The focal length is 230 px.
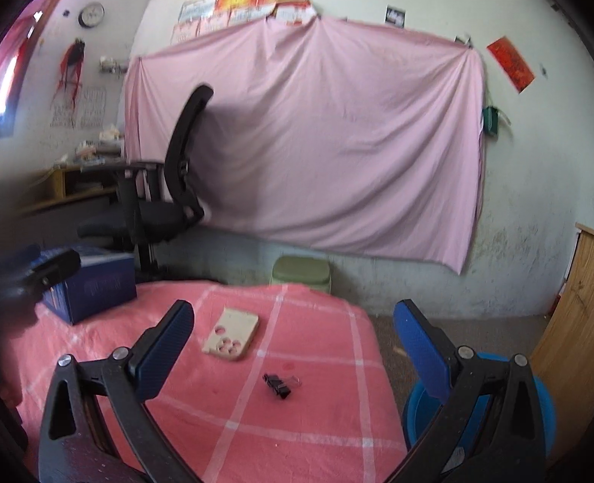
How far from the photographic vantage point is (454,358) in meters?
0.07

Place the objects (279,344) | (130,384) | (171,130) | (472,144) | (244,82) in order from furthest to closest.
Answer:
(171,130), (244,82), (472,144), (279,344), (130,384)

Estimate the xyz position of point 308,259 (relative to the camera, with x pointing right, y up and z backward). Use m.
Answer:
(0.050, -0.081, -1.026)

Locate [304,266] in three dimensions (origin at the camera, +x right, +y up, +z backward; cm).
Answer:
(3.0, -10.4, -96.2)

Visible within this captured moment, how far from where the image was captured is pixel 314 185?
97.6 centimetres

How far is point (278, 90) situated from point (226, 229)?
27.74 inches

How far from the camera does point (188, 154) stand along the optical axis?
3.319ft

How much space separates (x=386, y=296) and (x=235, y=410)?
1.10 m

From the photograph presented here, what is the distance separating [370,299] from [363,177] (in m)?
0.61

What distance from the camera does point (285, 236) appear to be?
3.496ft

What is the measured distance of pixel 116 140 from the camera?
0.97 metres

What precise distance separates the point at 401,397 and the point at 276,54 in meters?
1.54

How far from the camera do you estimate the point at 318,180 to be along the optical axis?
0.97 m

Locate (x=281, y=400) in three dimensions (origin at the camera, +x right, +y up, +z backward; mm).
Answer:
(-12, -138, -167)

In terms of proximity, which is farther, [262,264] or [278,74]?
[262,264]

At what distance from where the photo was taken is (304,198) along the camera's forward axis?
998mm

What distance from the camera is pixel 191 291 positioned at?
1.064 ft

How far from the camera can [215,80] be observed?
890mm

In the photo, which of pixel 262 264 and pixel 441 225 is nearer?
pixel 441 225

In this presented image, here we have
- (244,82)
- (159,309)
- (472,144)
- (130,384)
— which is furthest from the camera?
(244,82)

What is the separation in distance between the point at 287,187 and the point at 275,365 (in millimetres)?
865

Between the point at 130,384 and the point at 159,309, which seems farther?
the point at 159,309

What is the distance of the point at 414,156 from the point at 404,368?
2.927 ft
